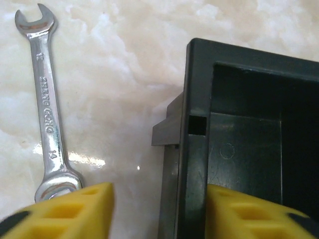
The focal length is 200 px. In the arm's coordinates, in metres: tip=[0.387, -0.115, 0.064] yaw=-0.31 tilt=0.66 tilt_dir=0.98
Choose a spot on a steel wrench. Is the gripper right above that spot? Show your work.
Steel wrench: at (47, 114)
Where the gripper would land: (157, 192)
Error right in the image ≈ -0.067 m
Error up in the image ≈ 0.045 m
Image right, in the arm's axes = (cos(yaw), sin(yaw)) = (cos(-0.31), sin(-0.31)) = (0.952, -0.305)
Image up, in the arm's axes = (-sin(yaw), cos(yaw)) = (0.305, 0.952)
Move = error right * image right + error up * image up = -0.067 * (0.952, -0.305) + 0.045 * (0.305, 0.952) = (-0.050, 0.063) m
Goal = tip + move = (0.387, -0.115) + (-0.050, 0.063) = (0.337, -0.052) m
Length of the move = sqrt((-0.050)^2 + 0.063^2) = 0.080 m
Lined up (within 0.02 m)? 0.080 >= 0.02, so no
